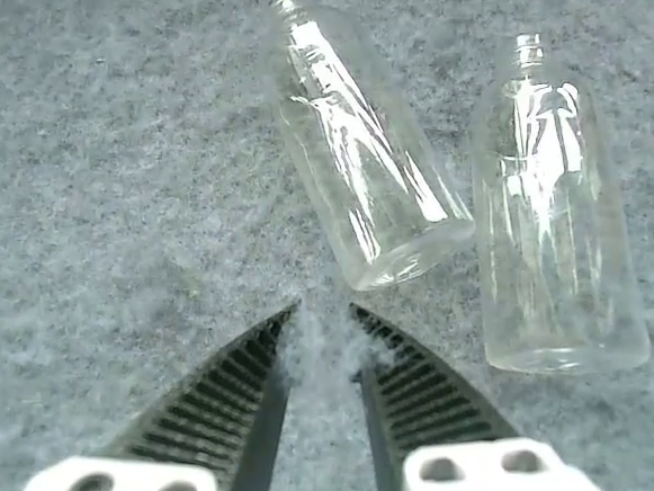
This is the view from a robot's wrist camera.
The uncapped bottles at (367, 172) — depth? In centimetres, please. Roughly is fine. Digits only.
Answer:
15
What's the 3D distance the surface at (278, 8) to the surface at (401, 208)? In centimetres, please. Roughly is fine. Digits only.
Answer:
11
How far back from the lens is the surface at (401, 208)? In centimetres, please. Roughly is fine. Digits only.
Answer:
15
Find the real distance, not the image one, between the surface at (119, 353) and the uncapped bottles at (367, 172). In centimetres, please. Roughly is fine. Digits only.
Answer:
10
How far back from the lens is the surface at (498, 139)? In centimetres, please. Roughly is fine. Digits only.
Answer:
19
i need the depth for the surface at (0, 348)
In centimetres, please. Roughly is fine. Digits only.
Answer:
17
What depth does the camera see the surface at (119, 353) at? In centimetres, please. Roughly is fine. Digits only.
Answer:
17
